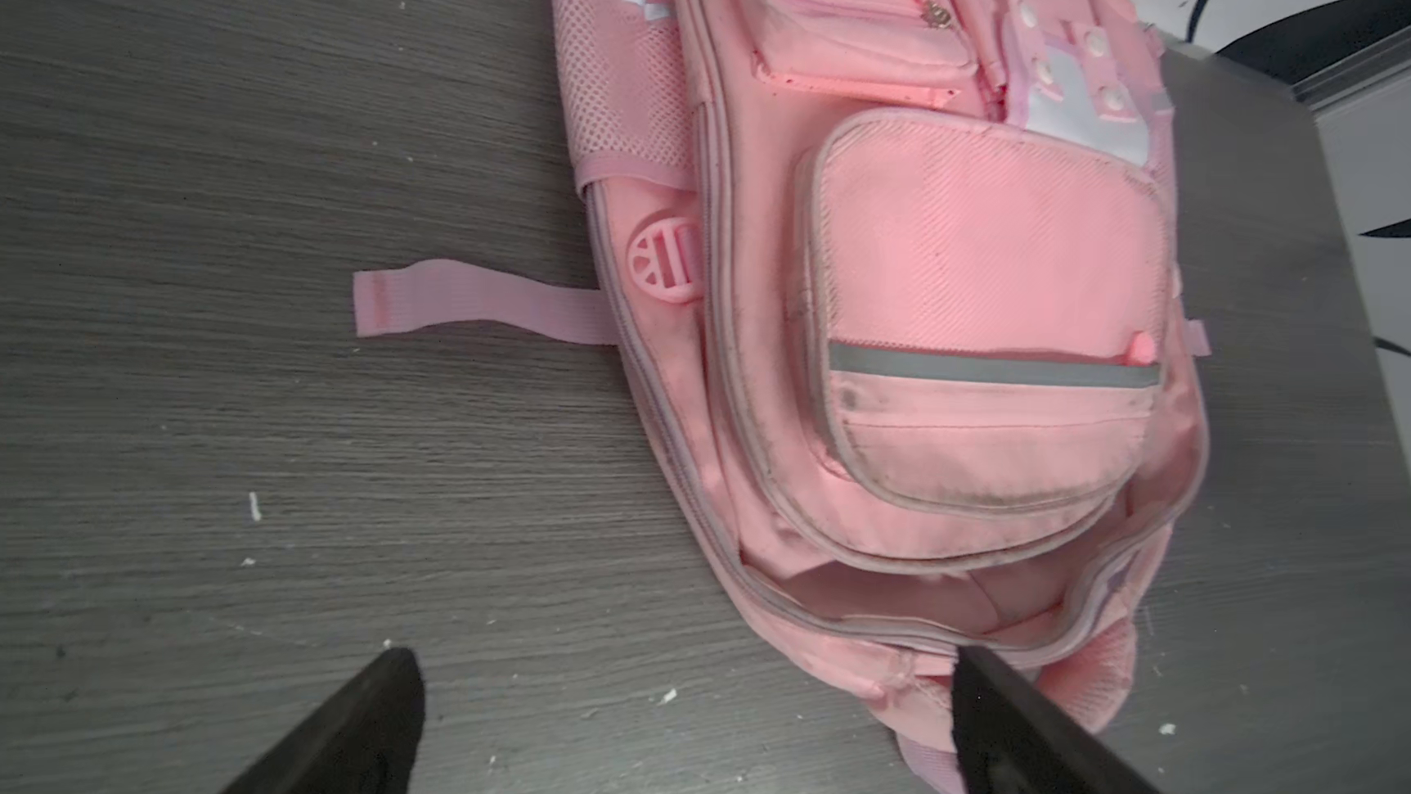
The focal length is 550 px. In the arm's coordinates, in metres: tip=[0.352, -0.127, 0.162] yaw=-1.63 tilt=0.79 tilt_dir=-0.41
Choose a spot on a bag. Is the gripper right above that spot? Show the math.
Bag: pixel (937, 283)
Where the gripper would land: (553, 599)
Offset right in the image: about 0.131 m
Offset up in the image: about 0.113 m
Image right, in the arm's axes = (cos(yaw), sin(yaw)) = (cos(-1.63), sin(-1.63)) = (-0.059, -0.998)
Image up, in the arm's axes = (-sin(yaw), cos(yaw)) = (0.998, -0.059)
Move = offset right * image right + offset up * image up = 0.131 * (-0.059, -0.998) + 0.113 * (0.998, -0.059) = (0.105, -0.137) m
New position = tip + move = (0.352, -0.127) + (0.105, -0.137) = (0.457, -0.264) m
Length of the move = sqrt(0.105^2 + (-0.137)^2) = 0.173 m
Lined up (within 0.02 m)? 0.173 >= 0.02, so no
